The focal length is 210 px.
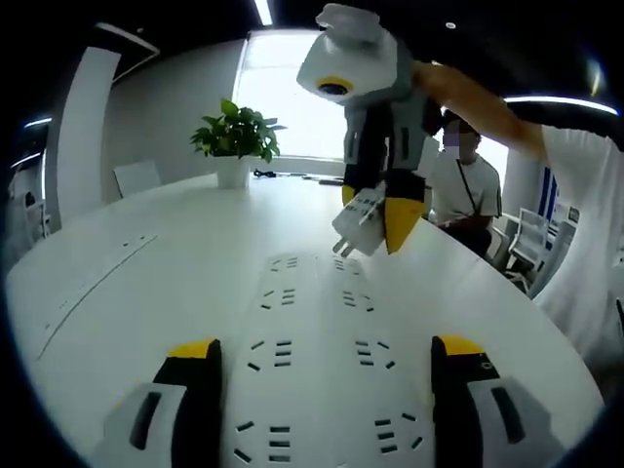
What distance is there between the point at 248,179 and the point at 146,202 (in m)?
0.42

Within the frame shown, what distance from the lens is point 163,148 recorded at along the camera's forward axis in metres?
1.78

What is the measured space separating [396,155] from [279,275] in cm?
12.6

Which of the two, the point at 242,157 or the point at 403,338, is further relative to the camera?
the point at 242,157

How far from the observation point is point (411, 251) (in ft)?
0.96

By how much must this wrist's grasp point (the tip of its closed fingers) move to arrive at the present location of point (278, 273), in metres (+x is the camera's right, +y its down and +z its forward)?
(-0.030, -0.029, 0.031)

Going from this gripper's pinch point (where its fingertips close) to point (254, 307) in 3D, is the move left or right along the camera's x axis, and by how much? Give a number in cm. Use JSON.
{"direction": "left", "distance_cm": 3.8}

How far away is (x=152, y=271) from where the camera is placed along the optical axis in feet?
0.57

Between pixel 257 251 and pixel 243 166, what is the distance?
59.2 centimetres

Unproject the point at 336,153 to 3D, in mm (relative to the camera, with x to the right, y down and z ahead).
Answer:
(177, -1045, 2170)

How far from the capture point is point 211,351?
0.256ft

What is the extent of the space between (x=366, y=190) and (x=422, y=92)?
0.10 metres

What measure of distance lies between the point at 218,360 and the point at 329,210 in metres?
0.43

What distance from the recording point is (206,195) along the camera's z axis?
0.58 m

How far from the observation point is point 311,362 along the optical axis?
8.2 centimetres

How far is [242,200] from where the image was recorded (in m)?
0.52

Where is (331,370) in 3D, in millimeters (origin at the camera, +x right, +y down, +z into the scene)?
(4, 54, 78)

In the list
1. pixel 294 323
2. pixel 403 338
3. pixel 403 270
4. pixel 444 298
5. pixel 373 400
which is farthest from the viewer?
pixel 403 270

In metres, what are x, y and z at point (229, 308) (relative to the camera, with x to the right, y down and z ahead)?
(-0.073, 0.050, 0.148)

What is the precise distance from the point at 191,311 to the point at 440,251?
35.1cm

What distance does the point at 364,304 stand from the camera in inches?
5.09

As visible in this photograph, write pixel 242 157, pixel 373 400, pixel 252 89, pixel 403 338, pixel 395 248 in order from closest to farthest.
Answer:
pixel 373 400 → pixel 403 338 → pixel 395 248 → pixel 242 157 → pixel 252 89

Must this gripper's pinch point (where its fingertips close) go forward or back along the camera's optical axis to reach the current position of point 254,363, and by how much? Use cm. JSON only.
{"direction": "back", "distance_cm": 4.5}

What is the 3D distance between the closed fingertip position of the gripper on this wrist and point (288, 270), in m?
0.05

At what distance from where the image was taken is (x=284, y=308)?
0.381 feet

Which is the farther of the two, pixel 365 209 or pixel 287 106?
pixel 287 106
